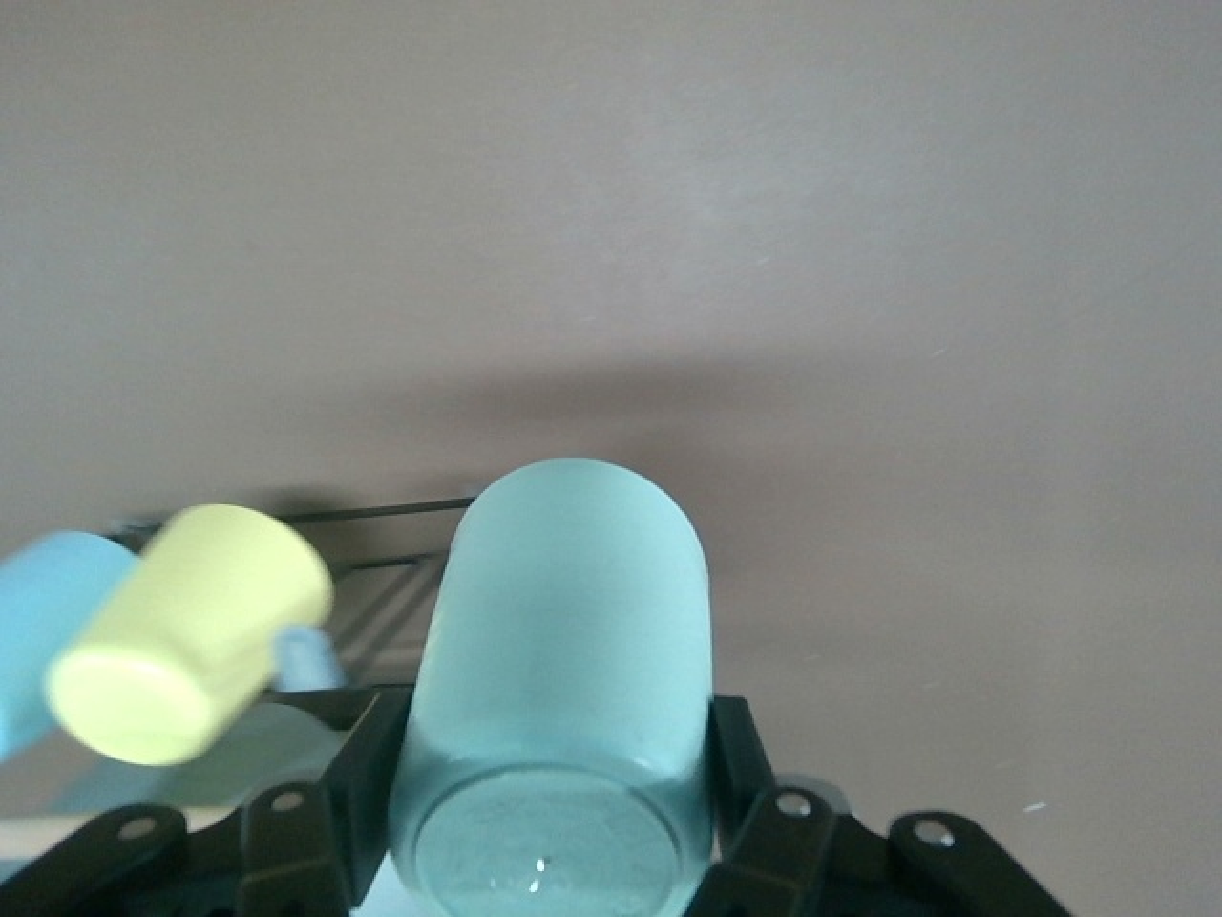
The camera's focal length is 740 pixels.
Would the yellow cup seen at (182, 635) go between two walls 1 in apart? No
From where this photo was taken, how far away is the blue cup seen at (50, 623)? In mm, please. Estimated at 289 mm.
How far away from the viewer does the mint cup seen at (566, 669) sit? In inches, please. The camera is 5.0 in from the mint cup seen at (566, 669).
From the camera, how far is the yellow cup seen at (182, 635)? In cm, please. Depth: 25.8 cm.
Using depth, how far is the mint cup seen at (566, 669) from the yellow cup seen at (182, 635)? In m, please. About 0.197 m.
